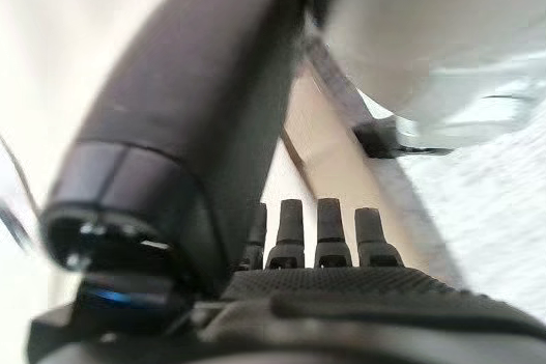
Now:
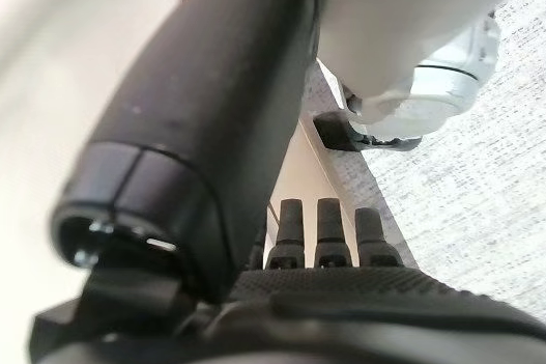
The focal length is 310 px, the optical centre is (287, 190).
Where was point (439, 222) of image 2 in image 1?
[479, 222]
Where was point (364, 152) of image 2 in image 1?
[400, 159]
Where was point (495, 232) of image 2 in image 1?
[537, 229]
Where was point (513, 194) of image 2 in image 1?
out of view
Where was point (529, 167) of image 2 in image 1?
out of view
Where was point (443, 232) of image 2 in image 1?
[484, 231]
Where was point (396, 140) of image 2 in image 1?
[433, 145]
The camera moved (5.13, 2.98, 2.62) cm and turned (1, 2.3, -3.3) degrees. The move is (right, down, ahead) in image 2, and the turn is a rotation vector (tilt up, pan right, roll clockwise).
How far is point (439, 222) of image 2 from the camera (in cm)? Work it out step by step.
In image 1: (479, 222)
Lens distortion: small
Without the rotation = (479, 222) rotated by (-1, -2.3, 3.3) degrees = (460, 237)
Disparity in x = 460 − 439 = 21 px
Pixels from centre = 460 − 287 = 173 px
Depth = (focal length × move right − pixels from centre × move ahead) ÷ disparity = (310 × 5.13 − 173 × 2.62) ÷ 21 = (1590.3 − 453.26) ÷ 21 = 1137.04 ÷ 21 = 54.1 cm
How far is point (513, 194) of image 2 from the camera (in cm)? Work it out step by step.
In image 1: out of view, so can't triangulate
Depth by eye ≈ 50.8 cm
